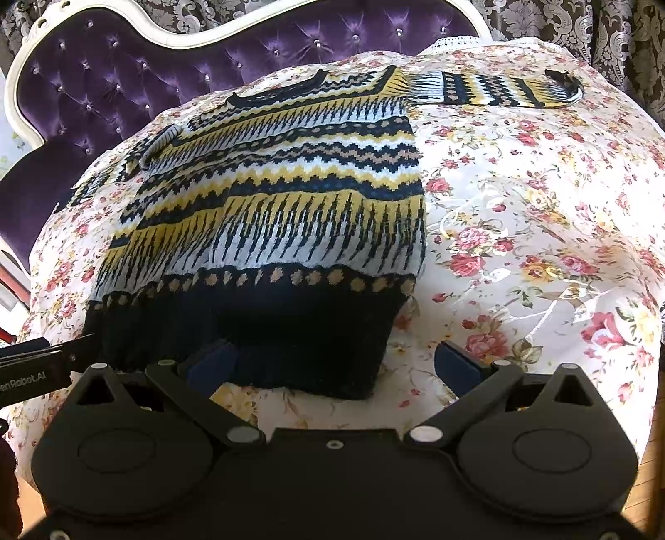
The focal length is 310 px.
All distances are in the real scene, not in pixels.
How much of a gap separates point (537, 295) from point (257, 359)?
173 millimetres

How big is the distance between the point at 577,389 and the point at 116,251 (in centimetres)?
40.6

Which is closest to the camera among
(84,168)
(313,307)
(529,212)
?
(313,307)

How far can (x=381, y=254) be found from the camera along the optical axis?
215 mm

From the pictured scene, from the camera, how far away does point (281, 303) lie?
0.20 m

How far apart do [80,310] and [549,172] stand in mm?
528

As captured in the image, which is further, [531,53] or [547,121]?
[531,53]

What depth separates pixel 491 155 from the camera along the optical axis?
0.914ft

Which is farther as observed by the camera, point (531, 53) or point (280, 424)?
point (531, 53)

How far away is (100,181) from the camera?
0.45m

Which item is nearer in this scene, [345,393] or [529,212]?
[345,393]

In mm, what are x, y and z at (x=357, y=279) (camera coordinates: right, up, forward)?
(13, -4, 204)

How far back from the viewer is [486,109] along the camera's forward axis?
0.33 m

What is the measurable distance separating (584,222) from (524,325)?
0.17 m

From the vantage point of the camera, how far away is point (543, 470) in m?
0.04

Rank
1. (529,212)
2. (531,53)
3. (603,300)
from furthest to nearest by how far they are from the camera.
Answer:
1. (531,53)
2. (529,212)
3. (603,300)

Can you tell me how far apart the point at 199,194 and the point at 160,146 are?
0.777 feet

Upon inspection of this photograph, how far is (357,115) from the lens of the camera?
347 millimetres

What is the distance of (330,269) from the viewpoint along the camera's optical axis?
210mm

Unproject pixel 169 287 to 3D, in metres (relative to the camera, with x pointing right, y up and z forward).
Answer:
(-0.140, -0.011, 0.234)

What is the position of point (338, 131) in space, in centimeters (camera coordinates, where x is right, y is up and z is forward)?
(0.1, 15.9, 32.5)

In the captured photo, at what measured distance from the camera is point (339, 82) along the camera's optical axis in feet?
1.42

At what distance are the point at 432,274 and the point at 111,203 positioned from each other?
468 mm
